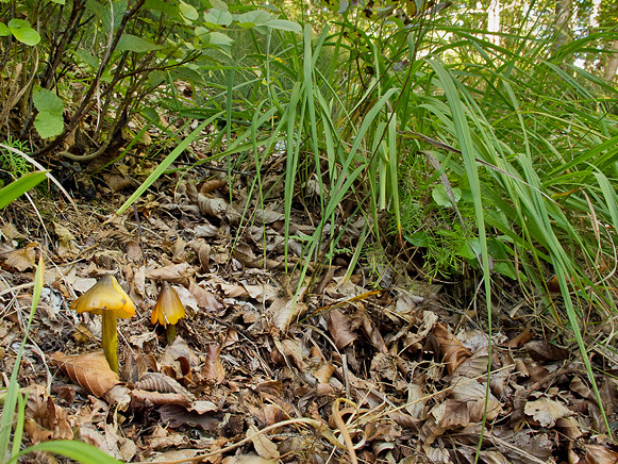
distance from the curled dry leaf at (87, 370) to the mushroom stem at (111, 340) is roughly 3 cm
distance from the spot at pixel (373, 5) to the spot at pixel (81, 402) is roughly 39 cm
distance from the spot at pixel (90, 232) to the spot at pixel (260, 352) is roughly 20 cm
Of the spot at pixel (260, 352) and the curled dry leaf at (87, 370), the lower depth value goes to the curled dry leaf at (87, 370).
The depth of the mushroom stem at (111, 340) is 41 cm.
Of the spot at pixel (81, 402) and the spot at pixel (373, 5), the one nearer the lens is the spot at pixel (81, 402).
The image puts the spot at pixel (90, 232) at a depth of 56 cm.
